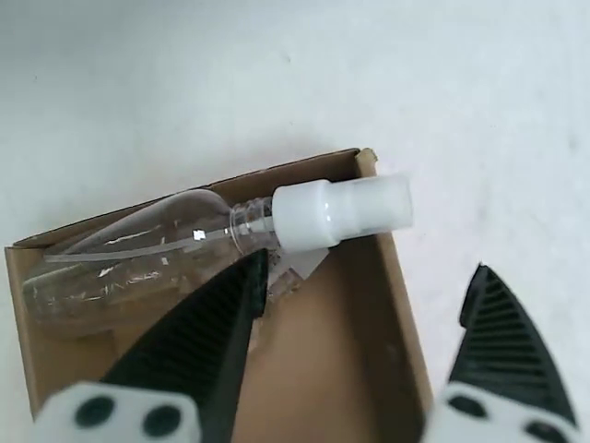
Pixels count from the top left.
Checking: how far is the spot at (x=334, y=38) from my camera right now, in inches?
8.2in
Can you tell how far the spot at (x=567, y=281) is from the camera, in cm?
18.1cm
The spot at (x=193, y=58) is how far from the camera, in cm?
22.2cm
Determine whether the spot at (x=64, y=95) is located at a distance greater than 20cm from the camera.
yes
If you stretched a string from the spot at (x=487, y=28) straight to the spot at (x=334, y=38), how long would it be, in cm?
7.0cm
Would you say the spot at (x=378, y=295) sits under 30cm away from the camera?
yes
